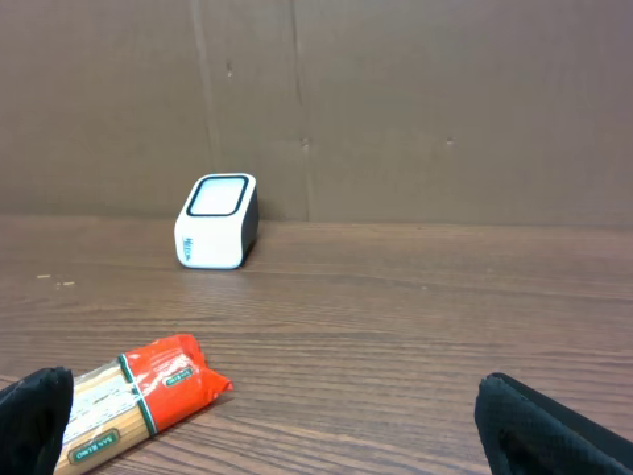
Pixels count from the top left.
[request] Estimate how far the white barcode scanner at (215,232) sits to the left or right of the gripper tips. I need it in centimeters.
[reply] left 7.5 centimeters
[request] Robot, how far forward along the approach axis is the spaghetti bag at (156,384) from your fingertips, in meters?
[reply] 0.172 meters
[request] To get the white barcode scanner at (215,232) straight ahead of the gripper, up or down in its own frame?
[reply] down
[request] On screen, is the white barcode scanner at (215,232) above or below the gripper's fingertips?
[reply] above
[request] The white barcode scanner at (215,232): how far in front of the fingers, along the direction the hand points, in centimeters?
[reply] 40.8 centimeters
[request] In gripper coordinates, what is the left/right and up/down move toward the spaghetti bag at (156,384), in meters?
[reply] left 0.090 meters; down 0.163 meters
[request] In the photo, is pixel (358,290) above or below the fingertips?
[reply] above
